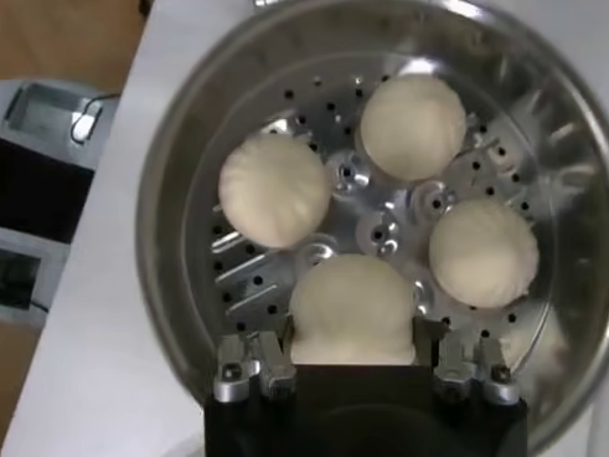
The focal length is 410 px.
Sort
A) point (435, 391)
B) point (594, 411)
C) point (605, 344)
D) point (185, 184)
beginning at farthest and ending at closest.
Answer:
point (594, 411)
point (185, 184)
point (605, 344)
point (435, 391)

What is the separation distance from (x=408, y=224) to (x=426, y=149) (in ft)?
0.18

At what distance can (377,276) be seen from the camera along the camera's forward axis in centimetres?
22.9

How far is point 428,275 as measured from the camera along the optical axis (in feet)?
0.96

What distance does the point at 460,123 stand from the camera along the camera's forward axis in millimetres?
273

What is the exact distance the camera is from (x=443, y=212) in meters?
0.30

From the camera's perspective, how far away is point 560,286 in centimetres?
28.0

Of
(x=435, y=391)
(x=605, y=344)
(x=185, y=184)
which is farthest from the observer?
(x=185, y=184)

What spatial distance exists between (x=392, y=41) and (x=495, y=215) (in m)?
0.15

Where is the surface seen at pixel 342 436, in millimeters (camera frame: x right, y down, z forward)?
(12, 63, 122)

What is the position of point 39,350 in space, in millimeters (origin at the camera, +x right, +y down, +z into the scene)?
(-269, 124, 429)

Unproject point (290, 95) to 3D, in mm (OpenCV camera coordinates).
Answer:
(-10, -104, 318)

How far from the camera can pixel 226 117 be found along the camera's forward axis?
0.974 feet

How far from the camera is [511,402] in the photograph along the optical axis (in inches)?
5.47

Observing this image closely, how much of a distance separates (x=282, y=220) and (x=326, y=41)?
133 mm

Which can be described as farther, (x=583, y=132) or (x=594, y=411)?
(x=594, y=411)

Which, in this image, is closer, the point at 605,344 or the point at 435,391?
the point at 435,391

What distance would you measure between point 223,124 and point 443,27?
16.7 cm

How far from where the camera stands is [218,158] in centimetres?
30.3

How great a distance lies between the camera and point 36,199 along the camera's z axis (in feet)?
2.67

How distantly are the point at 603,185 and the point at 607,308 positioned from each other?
76mm

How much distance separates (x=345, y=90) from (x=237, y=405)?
0.811 feet

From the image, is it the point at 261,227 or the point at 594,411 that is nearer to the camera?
the point at 261,227
